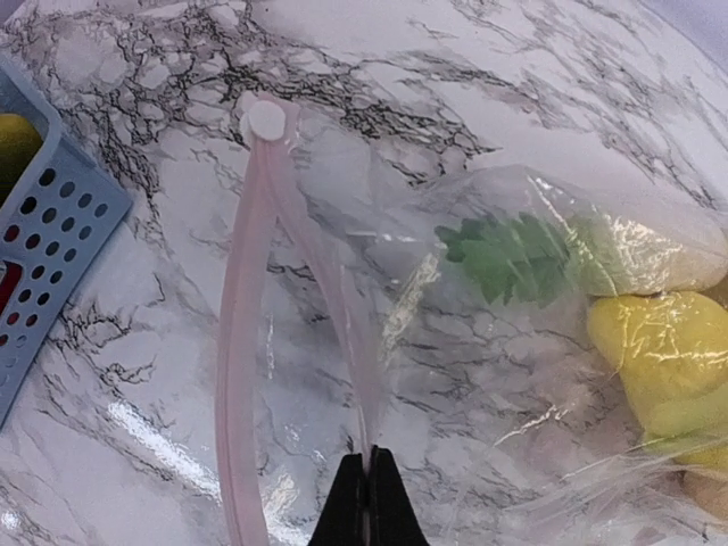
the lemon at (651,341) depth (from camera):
15.1 centimeters.
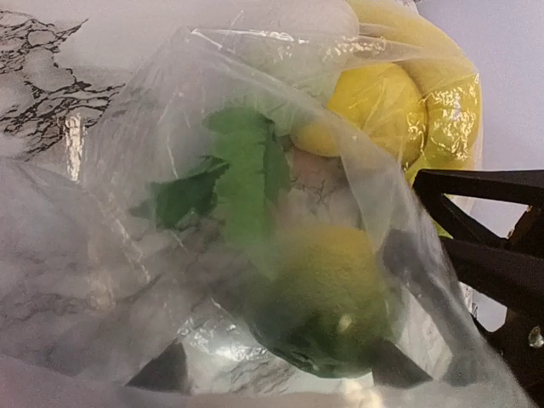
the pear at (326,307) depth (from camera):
8.8 centimeters.
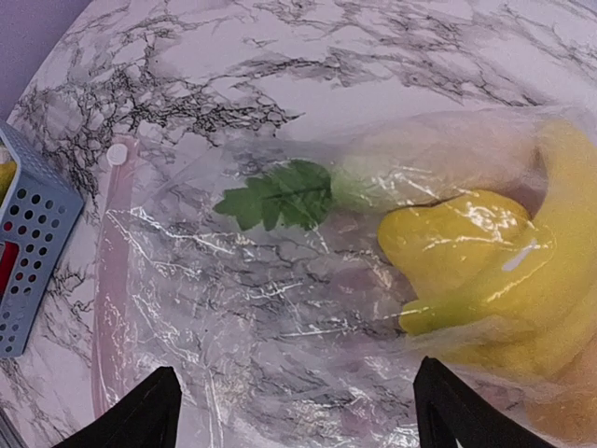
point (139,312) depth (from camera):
21.7 centimeters.
